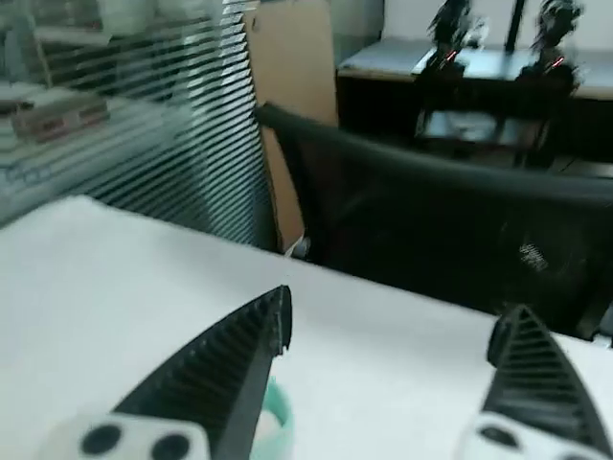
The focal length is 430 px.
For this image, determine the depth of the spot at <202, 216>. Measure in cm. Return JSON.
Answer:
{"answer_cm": 118.3}
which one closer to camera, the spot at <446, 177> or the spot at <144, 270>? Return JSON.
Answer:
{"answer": "spot at <446, 177>"}
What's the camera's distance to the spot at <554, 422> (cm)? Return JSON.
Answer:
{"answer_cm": 8.3}
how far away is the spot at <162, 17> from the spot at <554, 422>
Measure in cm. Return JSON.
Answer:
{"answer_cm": 105.3}
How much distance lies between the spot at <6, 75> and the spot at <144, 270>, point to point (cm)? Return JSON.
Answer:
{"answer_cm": 42.4}
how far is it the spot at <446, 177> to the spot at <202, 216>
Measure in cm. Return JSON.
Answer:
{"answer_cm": 82.3}
